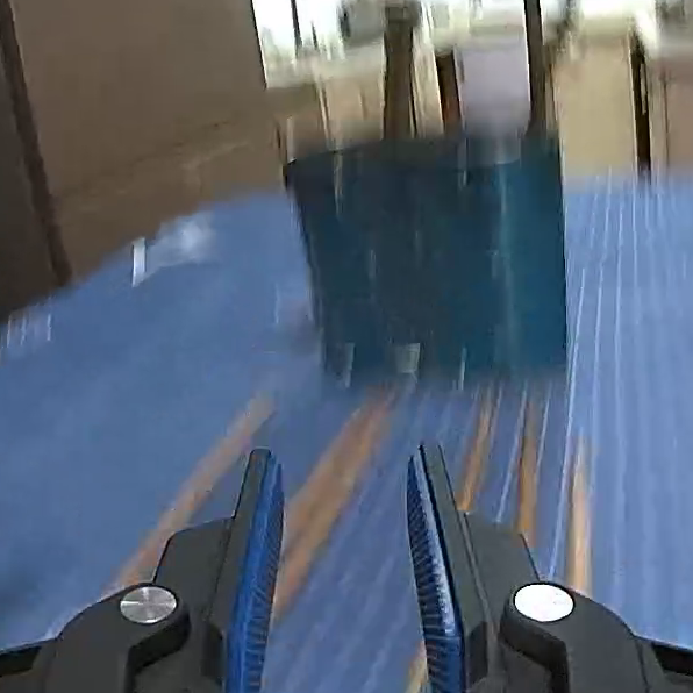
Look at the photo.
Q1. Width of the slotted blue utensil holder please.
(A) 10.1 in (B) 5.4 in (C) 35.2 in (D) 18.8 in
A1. B

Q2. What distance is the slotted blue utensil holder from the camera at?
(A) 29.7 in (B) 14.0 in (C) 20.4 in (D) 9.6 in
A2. B

